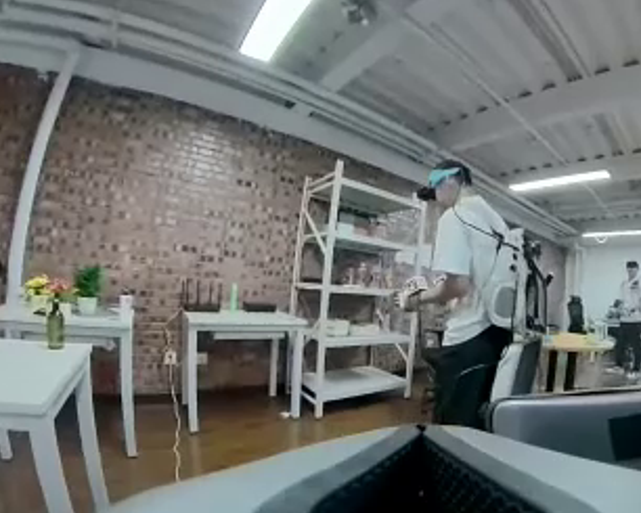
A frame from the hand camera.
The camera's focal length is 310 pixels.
**Estimate depth: the surface at (399, 323).**
2.4 meters

**How far is the surface at (321, 40) from the surface at (566, 70)?**
2.0 meters

**Give me the depth of the surface at (304, 76).**
2.5 meters

